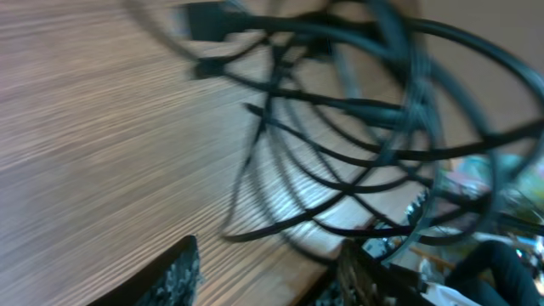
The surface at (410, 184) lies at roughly 66.7 cm from the camera.
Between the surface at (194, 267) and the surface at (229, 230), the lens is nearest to the surface at (194, 267).
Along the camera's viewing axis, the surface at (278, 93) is 41.7 cm out.
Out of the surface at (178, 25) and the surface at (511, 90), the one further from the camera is the surface at (511, 90).
